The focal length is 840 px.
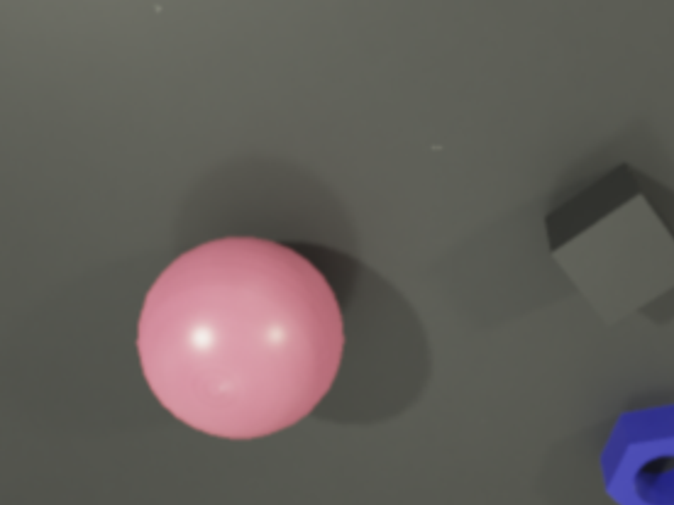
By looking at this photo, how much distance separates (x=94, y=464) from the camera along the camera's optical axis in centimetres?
35.9

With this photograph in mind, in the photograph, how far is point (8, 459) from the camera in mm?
365

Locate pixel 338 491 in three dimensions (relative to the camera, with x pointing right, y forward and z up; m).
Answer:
(0.001, 0.346, -0.100)

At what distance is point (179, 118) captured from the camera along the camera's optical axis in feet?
0.962

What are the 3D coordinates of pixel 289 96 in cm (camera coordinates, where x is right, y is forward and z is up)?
(-1.5, 28.4, 5.1)

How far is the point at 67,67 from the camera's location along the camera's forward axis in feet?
0.960

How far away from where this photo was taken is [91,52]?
0.949ft

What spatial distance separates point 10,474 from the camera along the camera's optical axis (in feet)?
1.208

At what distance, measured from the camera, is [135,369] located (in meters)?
0.337

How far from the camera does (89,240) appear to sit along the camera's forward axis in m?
0.317
